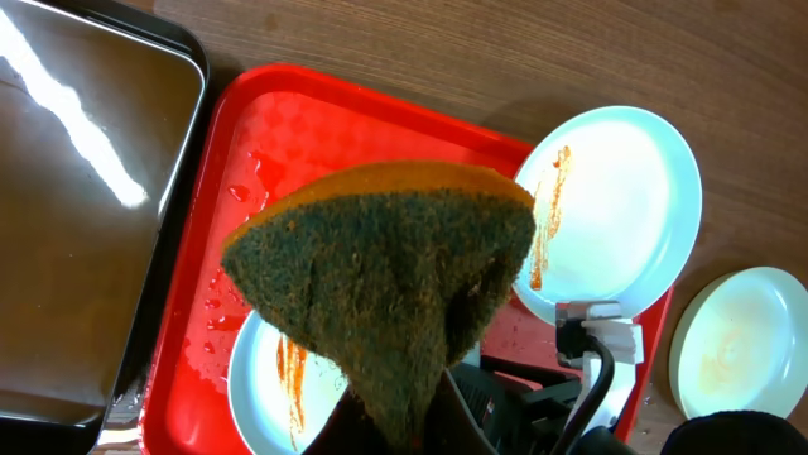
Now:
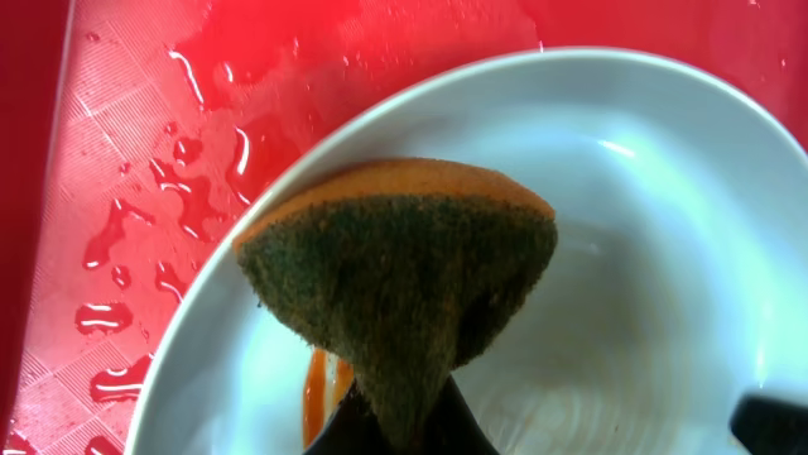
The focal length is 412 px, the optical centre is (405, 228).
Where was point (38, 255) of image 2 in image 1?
[196, 286]
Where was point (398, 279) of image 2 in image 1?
moved
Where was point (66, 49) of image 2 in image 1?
[208, 231]
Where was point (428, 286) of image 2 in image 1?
moved
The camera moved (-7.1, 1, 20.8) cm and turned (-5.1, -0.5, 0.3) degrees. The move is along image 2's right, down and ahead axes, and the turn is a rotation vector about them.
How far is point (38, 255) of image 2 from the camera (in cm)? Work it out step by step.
Match in image 1: (196, 286)
Lens distortion: small
Without the rotation = (196, 286) rotated by (5.1, 0.5, -0.3) degrees = (202, 250)
Shift in x = 202 - 38 = 164 px
Pixels from centre = 202 - 405 = -203 px
Depth = (focal length · move right - pixels from centre · move ahead) / shift = (412 · (-7.1) - (-203) · 20.8) / 164 = (-2925.2 - (-4222.4)) / 164 = 1297.2 / 164 = 7.9 cm
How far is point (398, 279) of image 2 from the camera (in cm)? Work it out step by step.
Match in image 1: it moved, so can't triangulate
Estimated depth ≈ 6.8 cm
